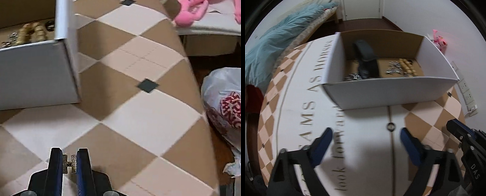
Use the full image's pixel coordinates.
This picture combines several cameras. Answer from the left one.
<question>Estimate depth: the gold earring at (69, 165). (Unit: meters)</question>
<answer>roughly 0.121 m</answer>
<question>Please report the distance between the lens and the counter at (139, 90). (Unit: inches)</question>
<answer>roughly 6.8 in</answer>
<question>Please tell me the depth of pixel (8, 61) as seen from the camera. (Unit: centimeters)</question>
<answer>roughly 11.1 cm</answer>
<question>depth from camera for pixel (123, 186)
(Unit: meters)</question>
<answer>roughly 0.135 m</answer>
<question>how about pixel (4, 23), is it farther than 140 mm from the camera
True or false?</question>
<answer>true</answer>
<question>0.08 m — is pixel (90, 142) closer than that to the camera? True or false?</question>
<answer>false</answer>
